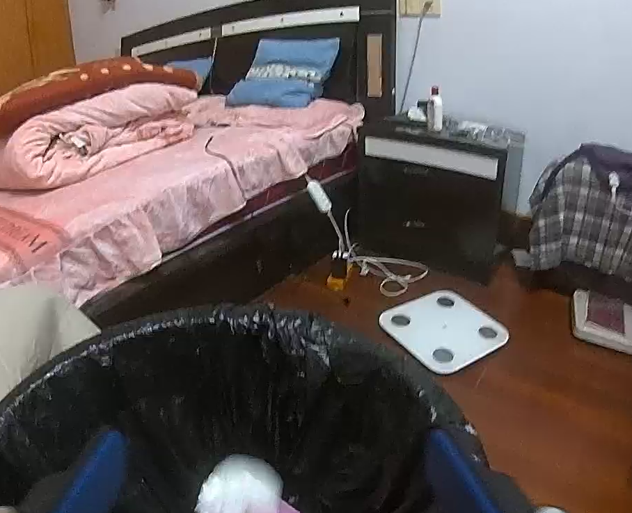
<question>camera to the spot at pixel (407, 53) distance pls
Reply in plain English.</question>
<answer>The spot at pixel (407, 53) has a depth from the camera of 155 centimeters.</answer>
<question>Quick one: depth of the spot at pixel (251, 201)? Reply in plain English.</question>
<answer>Relative to the camera, the spot at pixel (251, 201) sits at a depth of 124 centimeters.</answer>
<question>dist the spot at pixel (511, 441) to the spot at pixel (401, 1)? Reply in plain English.</question>
<answer>In the real scene, the spot at pixel (511, 441) and the spot at pixel (401, 1) are separated by 156 centimeters, point to point.</answer>
<question>Determine the distance from the spot at pixel (329, 7) to the spot at pixel (407, 53). Reply in plain English.</question>
<answer>Measured in 3D, the distance from the spot at pixel (329, 7) to the spot at pixel (407, 53) is 39 centimeters.</answer>
<question>How far into the scene is the spot at pixel (329, 7), counting from the camera? Reply in plain English.</question>
<answer>In camera coordinates, the spot at pixel (329, 7) has a depth of 160 centimeters.</answer>
<question>how far away is the spot at pixel (401, 1) from the camera in this shot
Reply in plain English.</question>
<answer>The distance from the camera to the spot at pixel (401, 1) comes out to 146 centimeters.</answer>
<question>Judging by depth only, is the spot at pixel (511, 441) nearer to the viewer than the spot at pixel (339, 40)? True or false?</question>
<answer>true</answer>
